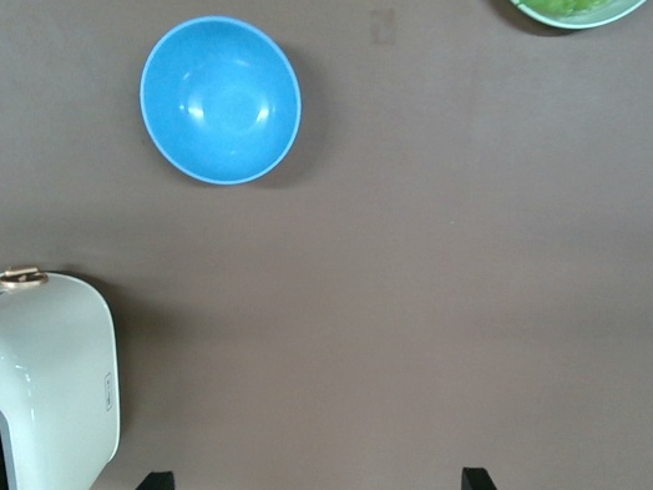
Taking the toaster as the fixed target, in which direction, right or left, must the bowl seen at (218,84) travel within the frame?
left

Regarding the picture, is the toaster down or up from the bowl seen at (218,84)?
down

